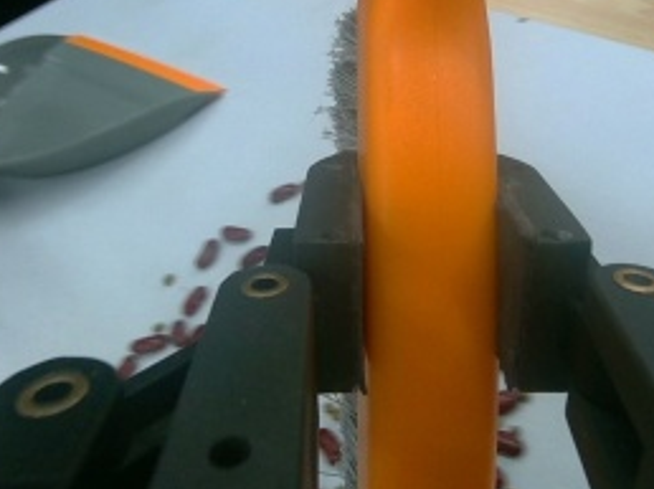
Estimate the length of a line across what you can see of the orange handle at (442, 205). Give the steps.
True size ≈ 1.7 cm
Edge pixels: (366, 205), (493, 205)
Size in the image = 493 - 366 = 127 px
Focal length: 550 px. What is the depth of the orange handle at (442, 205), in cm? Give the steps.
Depth = focal length × true size / size in the image = 550 × 1.7 / 127 = 7.4 cm
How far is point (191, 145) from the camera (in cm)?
34.5
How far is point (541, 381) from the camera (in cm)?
7.6
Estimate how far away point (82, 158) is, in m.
0.33
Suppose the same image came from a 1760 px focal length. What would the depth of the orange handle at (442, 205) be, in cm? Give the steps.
Depth = focal length × true size / size in the image = 1760 × 1.7 / 127 = 23.6 cm
